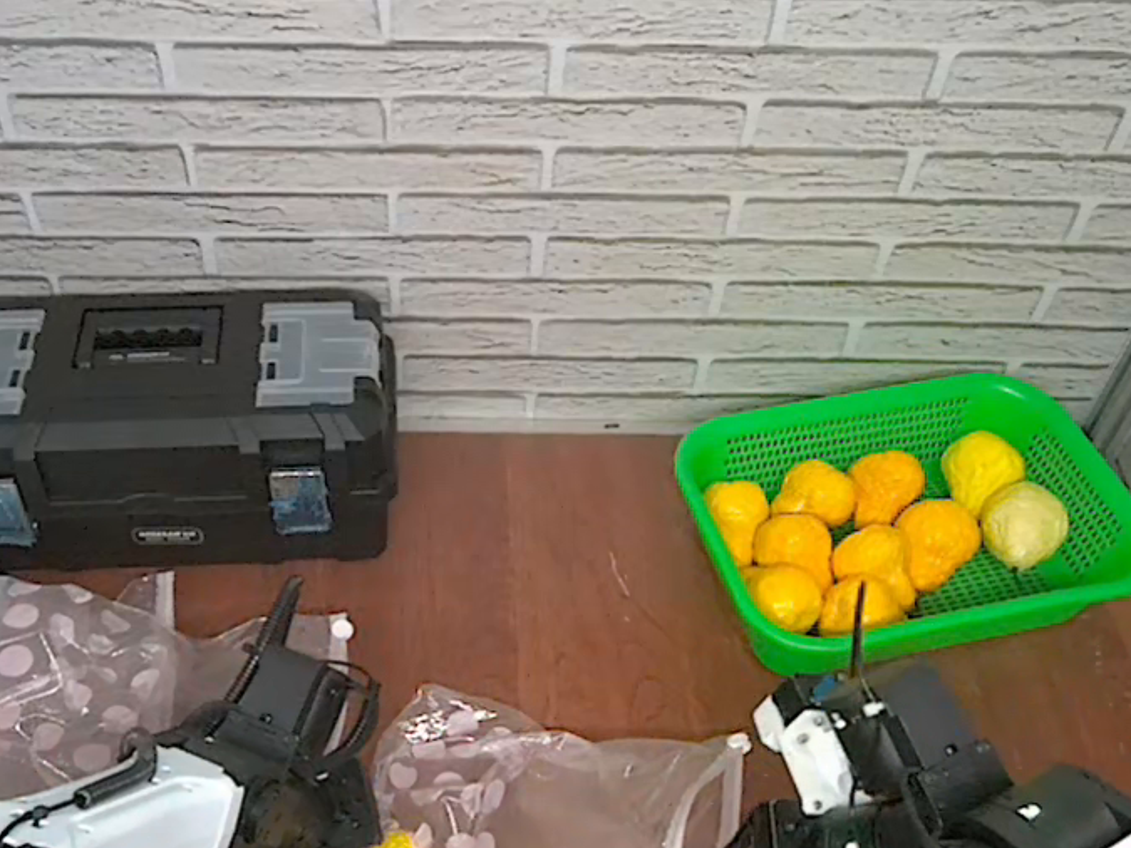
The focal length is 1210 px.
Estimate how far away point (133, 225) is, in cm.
109.0
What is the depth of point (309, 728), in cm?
77.4
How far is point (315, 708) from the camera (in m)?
0.78
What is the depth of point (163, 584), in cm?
105.2
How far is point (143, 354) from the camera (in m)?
1.04
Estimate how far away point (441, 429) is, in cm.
126.1
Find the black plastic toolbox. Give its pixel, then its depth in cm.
(160, 426), 99.2 cm
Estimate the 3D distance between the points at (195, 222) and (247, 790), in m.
0.61
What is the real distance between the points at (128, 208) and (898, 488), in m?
0.74
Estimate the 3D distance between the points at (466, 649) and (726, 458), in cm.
30.2
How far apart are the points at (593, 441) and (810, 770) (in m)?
0.53
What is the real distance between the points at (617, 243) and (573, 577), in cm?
30.8
